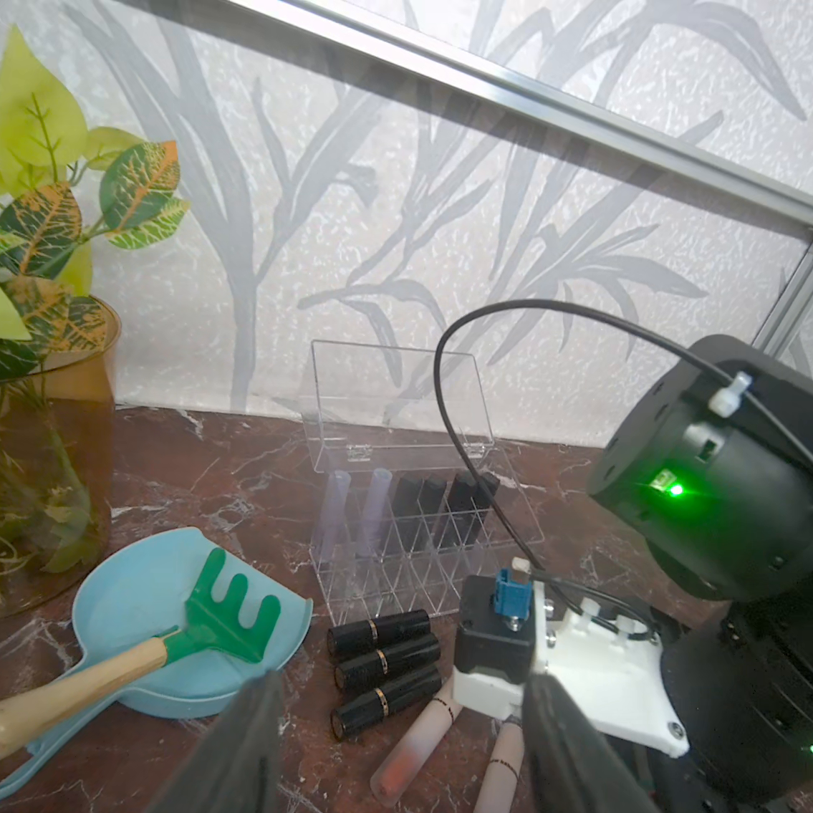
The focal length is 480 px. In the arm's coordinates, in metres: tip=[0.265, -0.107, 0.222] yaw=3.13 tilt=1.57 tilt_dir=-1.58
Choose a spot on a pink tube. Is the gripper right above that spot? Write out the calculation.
Pink tube: at (404, 762)
Where the gripper would land: below the image
Error right in the image ≈ 0.058 m
Error up in the image ≈ 0.110 m
Image right, in the arm's axes = (cos(yaw), sin(yaw)) = (cos(3.13), sin(3.13)) = (-1.000, 0.012)
Image up, in the arm's axes = (-sin(yaw), cos(yaw)) = (-0.012, -1.000)
Move = error right × image right + error up × image up = 0.058 × (-1.000, 0.012) + 0.110 × (-0.012, -1.000) = (-0.059, -0.109) m
New position = tip + move = (0.265, -0.107) + (-0.059, -0.109) = (0.206, -0.216) m
Length of the move = √((-0.059)² + (-0.109)²) = 0.124 m
Lined up (within 0.02 m)? 0.124 ≥ 0.02, so no
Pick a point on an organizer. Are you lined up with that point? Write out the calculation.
Organizer: at (399, 544)
Where the gripper would land: below the image
Error right in the image ≈ 0.050 m
Error up in the image ≈ 0.272 m
Image right, in the arm's axes = (cos(yaw), sin(yaw)) = (cos(3.13), sin(3.13)) = (-1.000, 0.012)
Image up, in the arm's axes = (-sin(yaw), cos(yaw)) = (-0.012, -1.000)
Move = error right × image right + error up × image up = 0.050 × (-1.000, 0.012) + 0.272 × (-0.012, -1.000) = (-0.053, -0.271) m
New position = tip + move = (0.265, -0.107) + (-0.053, -0.271) = (0.212, -0.378) m
Length of the move = √((-0.053)² + (-0.271)²) = 0.276 m
Lined up (within 0.02 m)? 0.276 ≥ 0.02, so no
